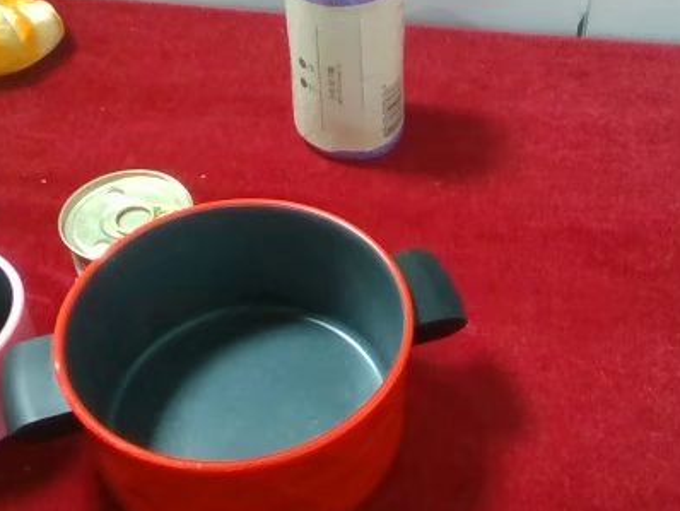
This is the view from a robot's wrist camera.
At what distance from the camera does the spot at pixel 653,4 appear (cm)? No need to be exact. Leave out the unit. 66
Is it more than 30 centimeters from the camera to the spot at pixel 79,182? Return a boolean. true
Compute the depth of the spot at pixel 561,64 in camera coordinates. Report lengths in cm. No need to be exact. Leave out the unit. 65
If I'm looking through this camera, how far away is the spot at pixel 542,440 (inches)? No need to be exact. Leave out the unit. 18
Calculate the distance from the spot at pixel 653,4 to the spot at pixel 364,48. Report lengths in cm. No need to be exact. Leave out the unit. 23
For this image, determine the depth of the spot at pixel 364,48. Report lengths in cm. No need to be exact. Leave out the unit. 54
